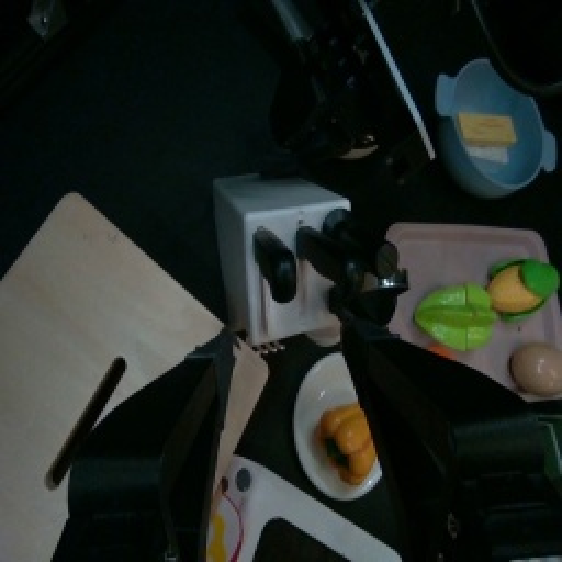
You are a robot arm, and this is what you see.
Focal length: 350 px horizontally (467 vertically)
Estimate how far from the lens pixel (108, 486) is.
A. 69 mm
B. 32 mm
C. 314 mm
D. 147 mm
A
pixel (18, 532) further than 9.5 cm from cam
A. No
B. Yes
B
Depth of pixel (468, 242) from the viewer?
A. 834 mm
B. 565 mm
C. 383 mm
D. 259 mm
C
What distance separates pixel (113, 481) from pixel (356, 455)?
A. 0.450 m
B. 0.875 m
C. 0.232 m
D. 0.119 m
C
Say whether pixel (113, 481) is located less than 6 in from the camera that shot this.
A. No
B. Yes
B
